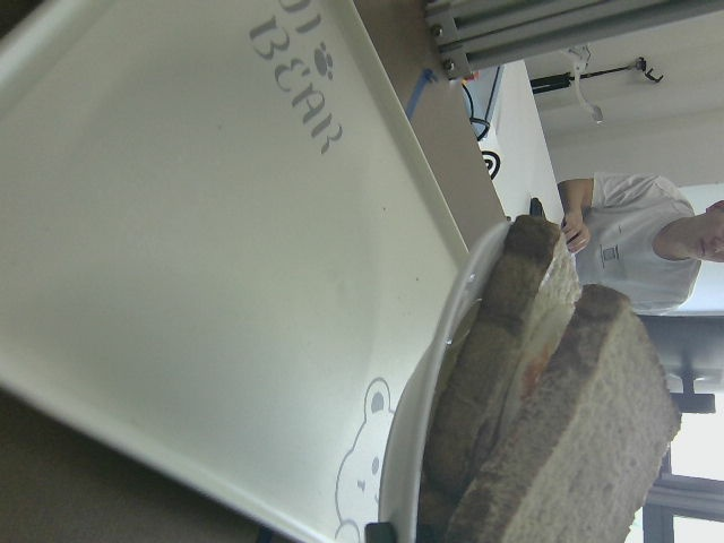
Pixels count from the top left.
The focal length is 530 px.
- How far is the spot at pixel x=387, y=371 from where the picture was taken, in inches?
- 13.9 in
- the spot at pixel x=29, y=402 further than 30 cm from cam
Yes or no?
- No
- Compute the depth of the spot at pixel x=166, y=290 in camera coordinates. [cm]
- 20.2 cm
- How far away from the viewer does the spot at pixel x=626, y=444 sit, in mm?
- 159 mm
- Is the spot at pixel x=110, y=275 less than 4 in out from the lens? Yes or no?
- No
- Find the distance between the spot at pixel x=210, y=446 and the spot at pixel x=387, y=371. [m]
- 0.158 m
